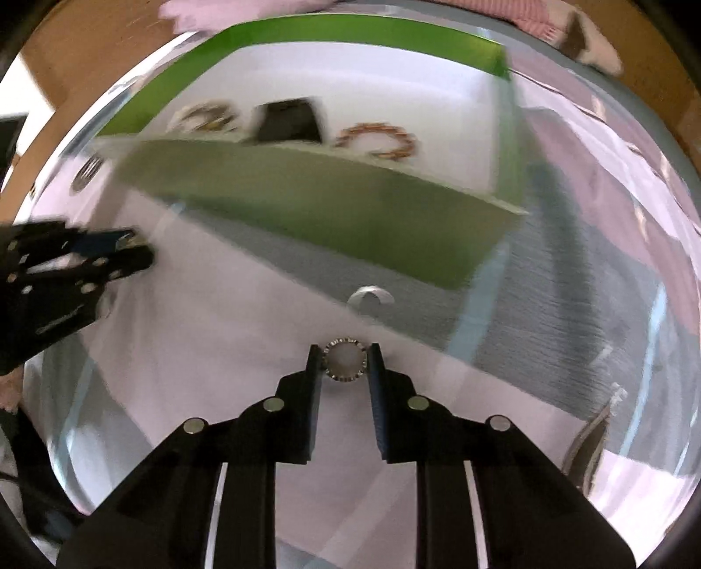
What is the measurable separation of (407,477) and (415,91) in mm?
291

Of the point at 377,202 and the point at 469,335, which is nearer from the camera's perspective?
the point at 377,202

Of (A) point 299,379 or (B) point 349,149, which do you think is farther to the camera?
(B) point 349,149

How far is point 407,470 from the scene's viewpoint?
0.347ft

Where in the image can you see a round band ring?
(345,360)

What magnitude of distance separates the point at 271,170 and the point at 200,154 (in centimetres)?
3.9

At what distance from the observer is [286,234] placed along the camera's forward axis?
15.0 cm

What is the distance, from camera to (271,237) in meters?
0.151

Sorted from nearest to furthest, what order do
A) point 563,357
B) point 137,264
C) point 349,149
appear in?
point 563,357
point 137,264
point 349,149

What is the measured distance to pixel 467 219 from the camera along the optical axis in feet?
0.262

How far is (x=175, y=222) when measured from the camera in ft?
0.531

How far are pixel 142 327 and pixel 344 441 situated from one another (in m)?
0.141

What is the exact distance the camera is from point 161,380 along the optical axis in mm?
125

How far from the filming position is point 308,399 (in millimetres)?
83

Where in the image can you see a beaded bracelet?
(379,141)

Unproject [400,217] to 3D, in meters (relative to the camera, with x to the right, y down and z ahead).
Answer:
(0.020, -0.024, 0.095)

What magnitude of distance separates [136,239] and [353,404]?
0.612 feet

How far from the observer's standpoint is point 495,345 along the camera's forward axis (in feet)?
0.404

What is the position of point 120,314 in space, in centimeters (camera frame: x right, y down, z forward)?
(-16.0, 2.1, 14.0)
